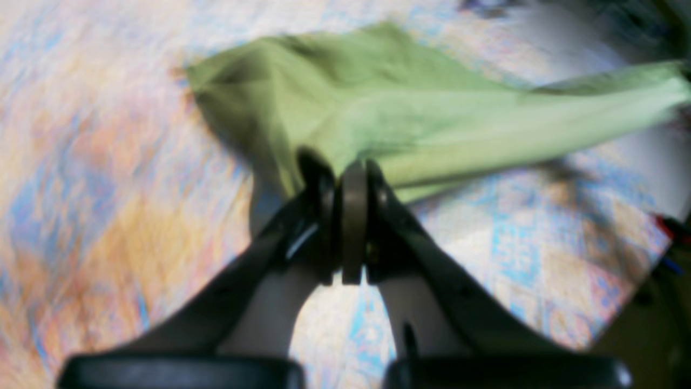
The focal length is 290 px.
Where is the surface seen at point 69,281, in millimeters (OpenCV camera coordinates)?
(-243, 73, 250)

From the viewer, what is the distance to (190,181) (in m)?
0.323

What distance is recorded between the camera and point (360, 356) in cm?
30.5

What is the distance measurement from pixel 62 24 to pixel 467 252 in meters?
0.605

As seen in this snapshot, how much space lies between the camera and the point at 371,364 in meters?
0.304

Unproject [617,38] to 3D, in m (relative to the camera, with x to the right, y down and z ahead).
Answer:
(0.876, -0.524, 0.944)

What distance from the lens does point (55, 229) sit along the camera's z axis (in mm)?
263

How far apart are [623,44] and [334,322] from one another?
126.6 cm

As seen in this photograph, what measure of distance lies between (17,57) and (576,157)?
2.886 ft

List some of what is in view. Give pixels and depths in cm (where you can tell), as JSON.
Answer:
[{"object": "table", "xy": [108, 189], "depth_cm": 29.3}, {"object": "t-shirt", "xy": [378, 107]}]

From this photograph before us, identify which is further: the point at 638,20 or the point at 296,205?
the point at 638,20

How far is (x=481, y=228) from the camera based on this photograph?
0.433 m

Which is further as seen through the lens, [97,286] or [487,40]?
[487,40]

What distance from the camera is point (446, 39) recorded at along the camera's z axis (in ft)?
2.028

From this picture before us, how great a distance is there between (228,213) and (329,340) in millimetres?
172

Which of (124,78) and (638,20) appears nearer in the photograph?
(124,78)

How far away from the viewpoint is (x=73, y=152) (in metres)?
0.299

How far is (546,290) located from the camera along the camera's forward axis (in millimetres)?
426
